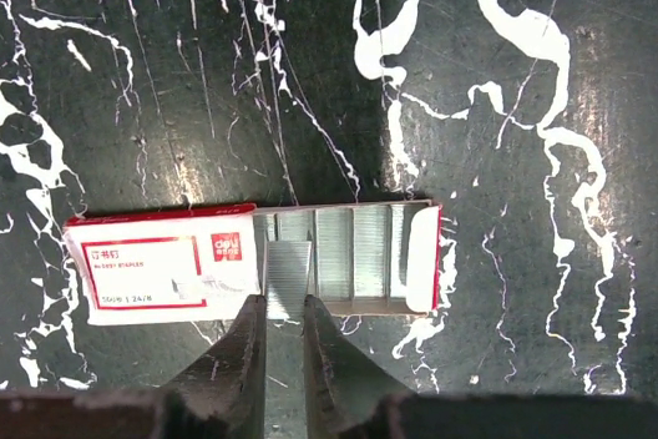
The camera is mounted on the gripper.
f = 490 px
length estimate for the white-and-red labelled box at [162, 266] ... 64 mm
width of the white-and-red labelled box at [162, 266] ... 40 mm
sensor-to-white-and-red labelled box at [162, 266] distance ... 172 mm
